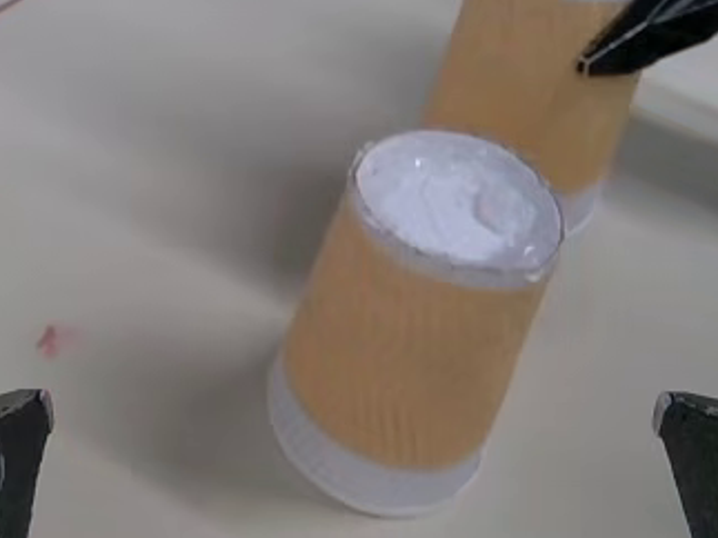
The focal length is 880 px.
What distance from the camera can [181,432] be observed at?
0.785 ft

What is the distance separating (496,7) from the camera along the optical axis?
10.78 inches

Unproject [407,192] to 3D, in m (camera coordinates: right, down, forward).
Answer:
(0.011, -0.017, 0.209)

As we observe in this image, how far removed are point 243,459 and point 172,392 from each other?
0.029 meters

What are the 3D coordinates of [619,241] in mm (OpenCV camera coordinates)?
(97, -10, 343)

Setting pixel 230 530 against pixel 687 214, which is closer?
pixel 230 530

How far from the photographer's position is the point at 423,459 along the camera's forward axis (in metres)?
0.230

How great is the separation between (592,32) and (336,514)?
0.156 metres

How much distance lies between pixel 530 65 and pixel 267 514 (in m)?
0.153

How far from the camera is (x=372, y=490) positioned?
232 millimetres

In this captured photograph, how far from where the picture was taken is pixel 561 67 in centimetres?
27.3

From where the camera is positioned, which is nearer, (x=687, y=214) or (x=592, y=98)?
(x=592, y=98)

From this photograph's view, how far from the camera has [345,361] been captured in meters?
0.213

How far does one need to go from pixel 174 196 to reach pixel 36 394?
214 millimetres

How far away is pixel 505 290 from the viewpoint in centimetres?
20.6

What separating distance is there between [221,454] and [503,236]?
0.096m

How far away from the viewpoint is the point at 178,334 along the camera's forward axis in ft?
0.860

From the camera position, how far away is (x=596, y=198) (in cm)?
33.2

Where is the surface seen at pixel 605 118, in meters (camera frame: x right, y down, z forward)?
(0.076, -0.046, 0.289)

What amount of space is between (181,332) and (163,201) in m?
0.059
